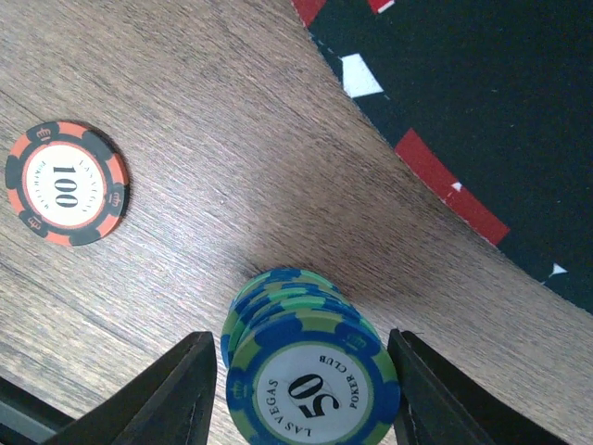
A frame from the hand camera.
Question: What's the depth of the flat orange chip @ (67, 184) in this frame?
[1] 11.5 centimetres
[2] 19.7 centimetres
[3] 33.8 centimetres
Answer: 1

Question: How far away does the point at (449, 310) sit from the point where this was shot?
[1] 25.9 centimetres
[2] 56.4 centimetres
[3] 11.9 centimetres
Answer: 3

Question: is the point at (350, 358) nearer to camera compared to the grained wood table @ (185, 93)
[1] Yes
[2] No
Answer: 1

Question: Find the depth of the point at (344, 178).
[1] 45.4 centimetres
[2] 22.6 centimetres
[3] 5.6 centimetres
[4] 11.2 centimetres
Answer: 4

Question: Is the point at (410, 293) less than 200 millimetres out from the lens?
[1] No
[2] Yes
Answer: 2

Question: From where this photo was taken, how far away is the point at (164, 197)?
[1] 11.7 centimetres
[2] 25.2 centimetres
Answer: 1

